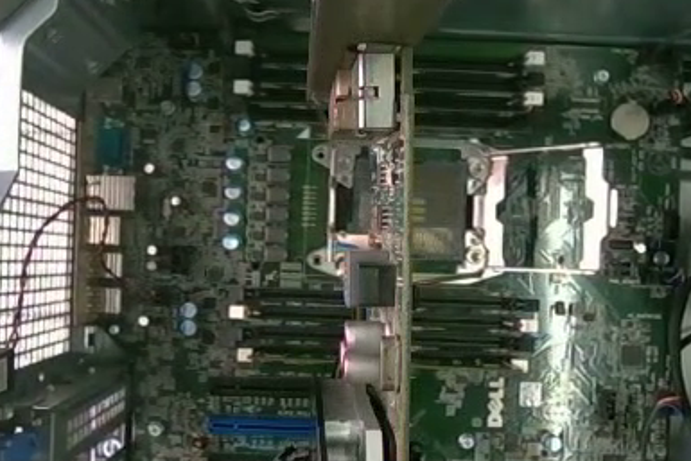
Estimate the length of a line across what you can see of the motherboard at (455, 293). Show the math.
True size ≈ 29.8 cm
Edges: (88, 282), (664, 300)
Size in the image = √((664 - 88)² + (300 - 282)²) = 576 px
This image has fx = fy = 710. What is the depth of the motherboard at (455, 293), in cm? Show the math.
Distance from the camera = focal length × true size / size in the image = 710 × 29.8 / 576 = 36.7 cm
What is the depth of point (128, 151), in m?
0.370
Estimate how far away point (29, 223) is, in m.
0.287
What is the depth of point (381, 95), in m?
0.131
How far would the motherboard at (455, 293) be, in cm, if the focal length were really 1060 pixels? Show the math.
Distance from the camera = focal length × true size / size in the image = 1060 × 29.8 / 576 = 54.8 cm
